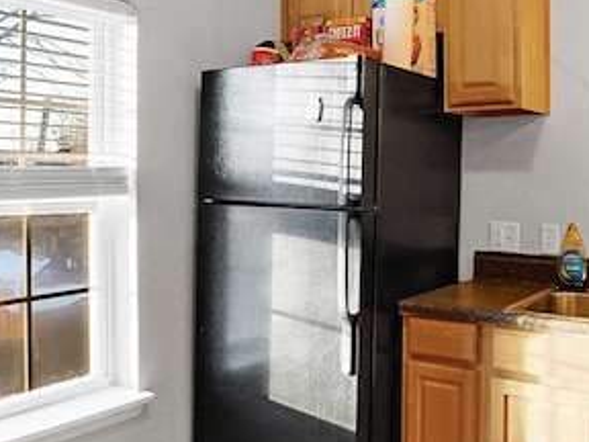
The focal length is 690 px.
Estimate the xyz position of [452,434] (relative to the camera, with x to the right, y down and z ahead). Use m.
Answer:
(0.52, 0.70, 2.27)

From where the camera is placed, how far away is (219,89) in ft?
8.26

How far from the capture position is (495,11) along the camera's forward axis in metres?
2.40

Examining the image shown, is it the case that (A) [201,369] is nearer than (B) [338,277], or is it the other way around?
(B) [338,277]

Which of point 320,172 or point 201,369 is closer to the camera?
point 320,172

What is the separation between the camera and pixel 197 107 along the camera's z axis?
104 inches

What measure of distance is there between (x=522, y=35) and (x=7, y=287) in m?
1.91

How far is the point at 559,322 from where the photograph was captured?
79.6 inches

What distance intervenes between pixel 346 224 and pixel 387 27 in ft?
2.50

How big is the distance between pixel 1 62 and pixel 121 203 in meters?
0.60

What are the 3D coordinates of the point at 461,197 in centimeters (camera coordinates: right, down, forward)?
(70, -10, 285)

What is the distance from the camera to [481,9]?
2425mm

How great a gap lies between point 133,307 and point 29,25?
0.98 m

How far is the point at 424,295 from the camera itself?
2.47 metres

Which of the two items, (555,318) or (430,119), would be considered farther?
(430,119)

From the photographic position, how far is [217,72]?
8.28 feet

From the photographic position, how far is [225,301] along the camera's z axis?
2.57 m

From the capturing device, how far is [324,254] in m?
2.26

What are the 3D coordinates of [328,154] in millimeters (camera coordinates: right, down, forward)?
(113, -217, 2234)

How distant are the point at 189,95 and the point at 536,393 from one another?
1.59m

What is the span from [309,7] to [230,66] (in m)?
0.45
